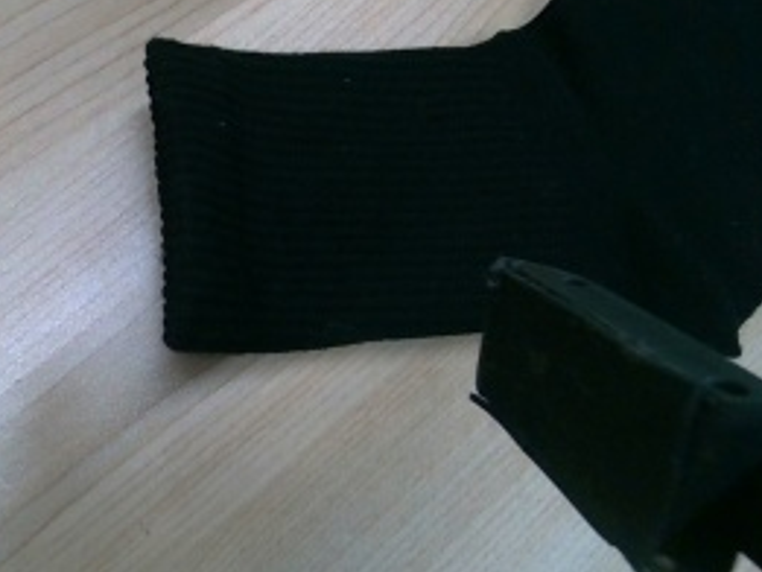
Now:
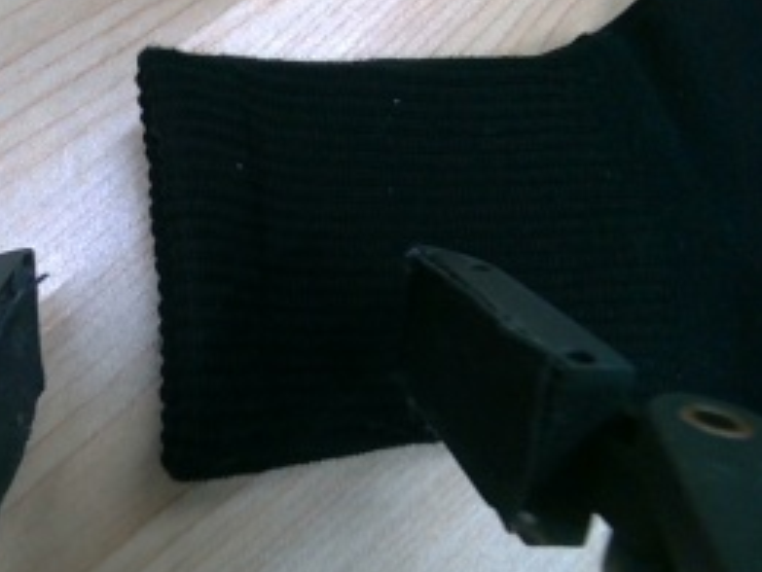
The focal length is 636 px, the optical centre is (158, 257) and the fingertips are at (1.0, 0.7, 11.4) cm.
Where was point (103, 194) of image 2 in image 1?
[119, 156]
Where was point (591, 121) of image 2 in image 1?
[508, 96]
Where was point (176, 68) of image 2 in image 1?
[175, 54]
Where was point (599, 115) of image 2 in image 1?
[515, 92]
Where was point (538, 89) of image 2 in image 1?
[465, 73]
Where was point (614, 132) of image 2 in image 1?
[527, 105]
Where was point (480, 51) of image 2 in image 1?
[421, 44]
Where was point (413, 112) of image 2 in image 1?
[365, 90]
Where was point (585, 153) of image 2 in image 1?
[503, 120]
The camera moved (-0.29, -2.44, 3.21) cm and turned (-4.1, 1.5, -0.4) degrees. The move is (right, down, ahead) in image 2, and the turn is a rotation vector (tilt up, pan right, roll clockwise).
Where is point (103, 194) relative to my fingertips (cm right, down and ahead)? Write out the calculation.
Match in image 1: (119, 156)
Lens distortion: small
With the camera's turn undone = (119, 156) rotated by (4.1, -1.5, 0.4) degrees = (102, 108)
Shift in y = 108 - 194 = -86 px
Pixels from centre = 108 - 257 = -149 px
Depth = (focal length · move down - pixels from centre · move ahead) / shift = (636 · (-2.44) - (-149) · 3.21) / (-86) = (-1551.84 - (-478.29)) / (-86) = -1073.55 / (-86) = 12.5 cm
Right of the camera = (x - centre x) · depth / focal length = (103 - 158) · 12.5 / 636 = -1.1 cm
Down from the camera = (y - centre y) · depth / focal length = (194 - 257) · 12.5 / 636 = -1.2 cm
Offset = (right, down, depth) - fingertips = (-1.1, -1.2, 12.5) - (1.0, 0.7, 11.4) = (-2.1, -1.9, 1.1) cm
Would closing now pinch that exact spot? no
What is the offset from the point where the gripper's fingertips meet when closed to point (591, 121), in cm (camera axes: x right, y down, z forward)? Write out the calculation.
Match in image 1: (508, 96)
Lens distortion: small
With the camera's turn undone = (508, 96) rotated by (4.1, -1.5, 0.4) degrees = (495, 52)
Shift in x = 495 - 591 = -96 px
Pixels from centre = 495 - 158 = 337 px
Depth = (focal length · move right - pixels from centre · move ahead) / shift = (636 · (-0.29) - 337 · 3.21) / (-96) = (-184.44 - 1081.77) / (-96) = -1266.21 / (-96) = 13.2 cm
Right of the camera = (x - centre x) · depth / focal length = (591 - 158) · 13.2 / 636 = 9.0 cm
Down from the camera = (y - centre y) · depth / focal length = (121 - 257) · 13.2 / 636 = -2.8 cm
Offset = (right, down, depth) - fingertips = (9.0, -2.8, 13.2) - (1.0, 0.7, 11.4) = (8.0, -3.5, 1.8) cm
Would closing now pinch that exact spot? no
